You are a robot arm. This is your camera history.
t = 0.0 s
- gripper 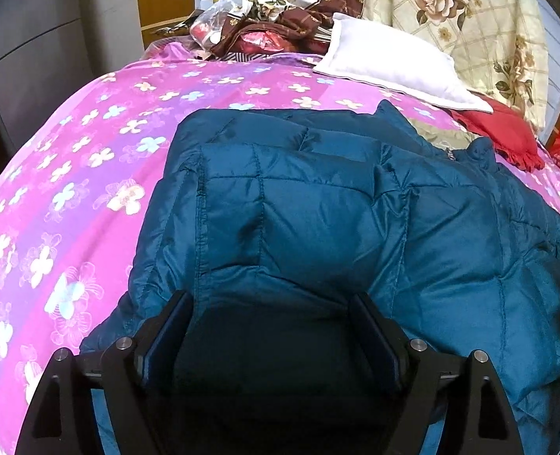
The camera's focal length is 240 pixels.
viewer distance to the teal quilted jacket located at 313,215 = 112 millimeters.
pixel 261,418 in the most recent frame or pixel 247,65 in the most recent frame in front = Pixel 261,418 in the most recent frame.
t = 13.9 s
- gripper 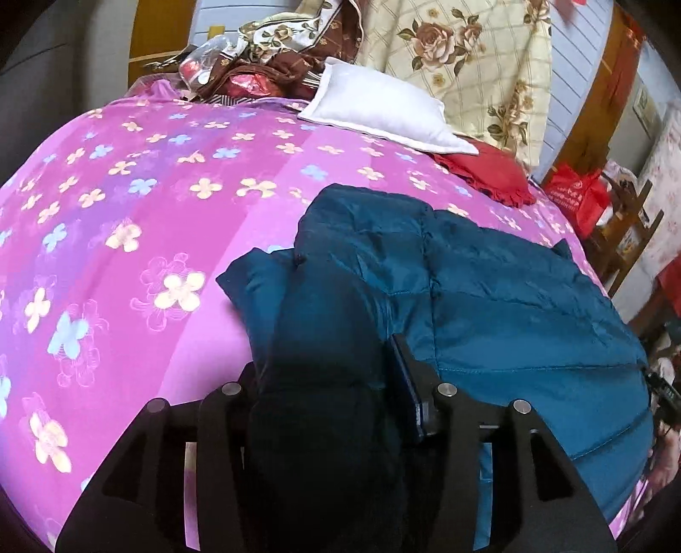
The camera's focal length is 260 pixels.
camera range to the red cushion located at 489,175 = 516 millimeters.
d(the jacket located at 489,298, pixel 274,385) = 143 millimeters.
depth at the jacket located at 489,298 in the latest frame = 152 millimeters.
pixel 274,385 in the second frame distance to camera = 78 millimeters.
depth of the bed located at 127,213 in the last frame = 195 millimeters.
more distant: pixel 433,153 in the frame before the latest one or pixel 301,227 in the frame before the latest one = Pixel 433,153 in the frame before the latest one.
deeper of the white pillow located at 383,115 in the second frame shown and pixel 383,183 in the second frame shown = The white pillow located at 383,115 in the second frame shown.
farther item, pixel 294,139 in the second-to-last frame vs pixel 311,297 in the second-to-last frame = Pixel 294,139 in the second-to-last frame.
